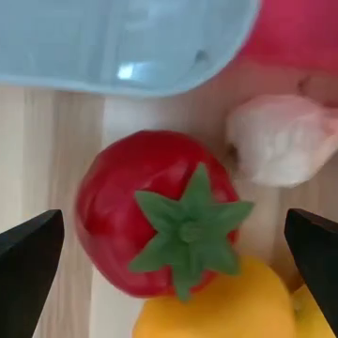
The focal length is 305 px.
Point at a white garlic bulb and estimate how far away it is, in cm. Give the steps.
Position in the image: (285, 141)
Edges: (296, 95), (296, 185)
Span in the image = 185 - 95 = 90 px
True span ~ 3.5 cm
Depth = focal length * true span / span in the image = 305 * 3.5 / 90 = 11.9 cm
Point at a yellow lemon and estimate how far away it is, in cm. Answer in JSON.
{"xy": [220, 305], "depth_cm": 12.5}
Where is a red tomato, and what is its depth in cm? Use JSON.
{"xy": [153, 211], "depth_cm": 10.1}
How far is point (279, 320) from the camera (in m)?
0.126
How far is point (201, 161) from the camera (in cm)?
10.9
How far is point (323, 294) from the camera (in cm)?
8.7
